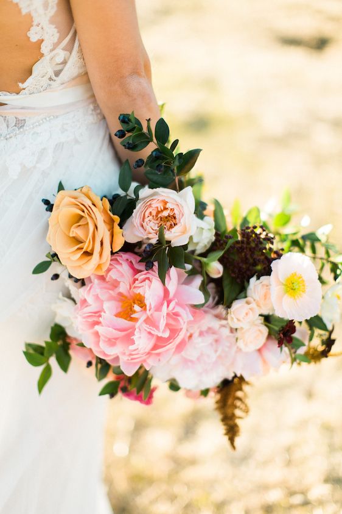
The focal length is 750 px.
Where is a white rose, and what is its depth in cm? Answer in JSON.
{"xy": [162, 216], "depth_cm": 84.3}
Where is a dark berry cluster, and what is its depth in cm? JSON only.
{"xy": [248, 253], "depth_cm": 91.3}
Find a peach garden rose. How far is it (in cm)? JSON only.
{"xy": [83, 232], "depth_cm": 84.1}
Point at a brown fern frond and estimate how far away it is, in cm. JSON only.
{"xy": [232, 406], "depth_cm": 99.2}
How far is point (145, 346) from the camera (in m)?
0.848
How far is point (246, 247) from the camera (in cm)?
91.2
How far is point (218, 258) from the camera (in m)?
0.903
